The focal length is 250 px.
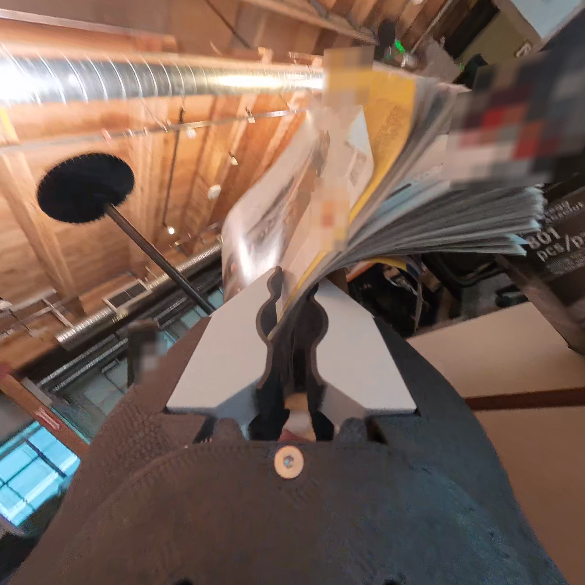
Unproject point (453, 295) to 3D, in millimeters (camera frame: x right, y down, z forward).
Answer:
(1131, 20, 1727)

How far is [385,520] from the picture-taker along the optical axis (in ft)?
0.14

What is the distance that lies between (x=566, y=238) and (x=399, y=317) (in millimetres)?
1891

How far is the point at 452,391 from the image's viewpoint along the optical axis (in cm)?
6.8

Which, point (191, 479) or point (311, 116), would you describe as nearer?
point (191, 479)

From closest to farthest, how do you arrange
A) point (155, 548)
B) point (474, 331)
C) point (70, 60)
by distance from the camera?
point (155, 548) → point (474, 331) → point (70, 60)

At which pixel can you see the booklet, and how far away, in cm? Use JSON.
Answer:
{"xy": [380, 202], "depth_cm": 9.3}

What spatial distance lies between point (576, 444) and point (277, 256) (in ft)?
0.94

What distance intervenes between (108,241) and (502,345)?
4.88 metres

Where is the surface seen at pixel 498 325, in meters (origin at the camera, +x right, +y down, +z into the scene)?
(0.301, 0.048, 0.359)

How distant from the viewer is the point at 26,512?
167.64 inches

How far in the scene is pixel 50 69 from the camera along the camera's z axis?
4.298ft

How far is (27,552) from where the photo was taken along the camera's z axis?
57.28 inches

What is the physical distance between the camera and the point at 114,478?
0.05 m

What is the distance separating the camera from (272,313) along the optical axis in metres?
0.11

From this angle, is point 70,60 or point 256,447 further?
point 70,60

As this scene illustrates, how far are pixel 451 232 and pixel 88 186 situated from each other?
1.45 m

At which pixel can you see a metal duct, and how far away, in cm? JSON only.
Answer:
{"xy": [158, 79], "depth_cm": 174.6}

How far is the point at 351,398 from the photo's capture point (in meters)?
0.07

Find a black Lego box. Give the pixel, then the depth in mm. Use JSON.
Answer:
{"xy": [563, 240], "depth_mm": 170}
